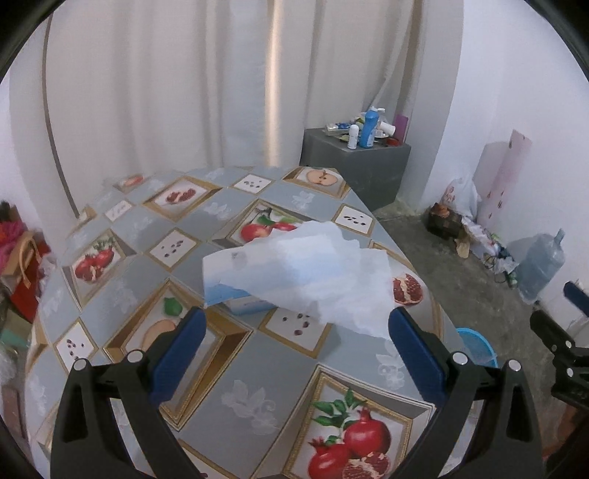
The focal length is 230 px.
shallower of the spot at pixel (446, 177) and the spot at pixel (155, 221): the spot at pixel (155, 221)
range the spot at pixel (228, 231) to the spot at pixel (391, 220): 1082 mm
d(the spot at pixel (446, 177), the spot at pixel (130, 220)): 1536 mm
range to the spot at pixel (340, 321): 235 mm
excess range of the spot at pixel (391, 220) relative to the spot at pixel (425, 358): 1122 mm
